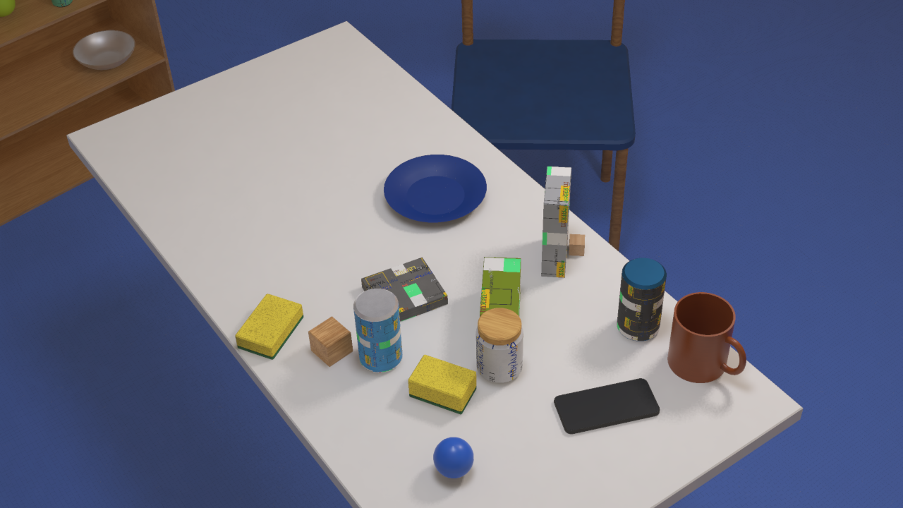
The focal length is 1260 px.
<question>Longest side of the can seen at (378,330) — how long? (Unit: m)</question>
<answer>0.13 m.</answer>
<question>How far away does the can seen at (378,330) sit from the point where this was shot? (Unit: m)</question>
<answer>1.82 m.</answer>
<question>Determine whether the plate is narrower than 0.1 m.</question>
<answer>No.</answer>
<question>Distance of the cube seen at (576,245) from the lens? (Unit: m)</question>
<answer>2.04 m.</answer>
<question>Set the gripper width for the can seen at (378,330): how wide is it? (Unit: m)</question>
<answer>0.06 m.</answer>
